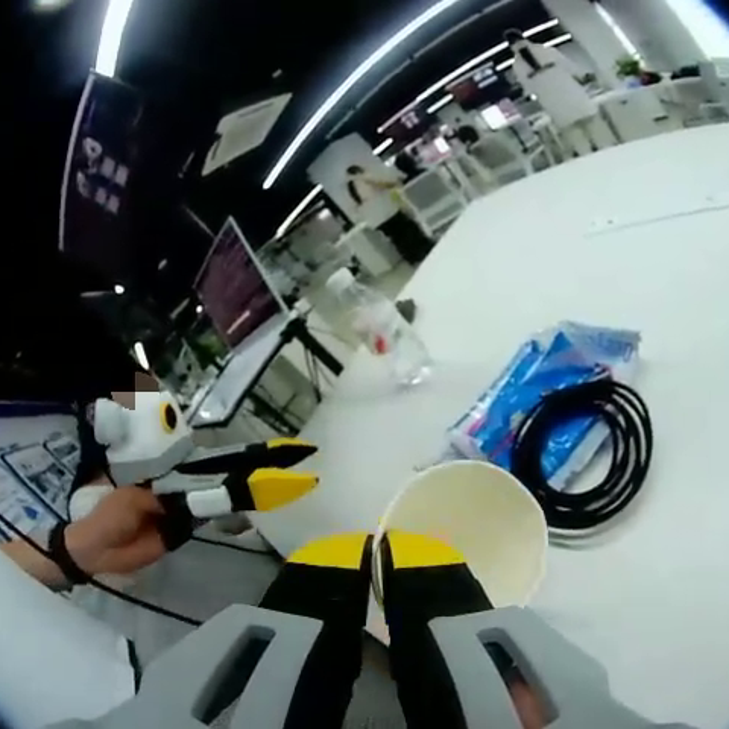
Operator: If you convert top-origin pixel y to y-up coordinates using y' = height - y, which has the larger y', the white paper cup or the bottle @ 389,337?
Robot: The bottle
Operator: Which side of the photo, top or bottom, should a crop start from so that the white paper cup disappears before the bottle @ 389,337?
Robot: Bottom
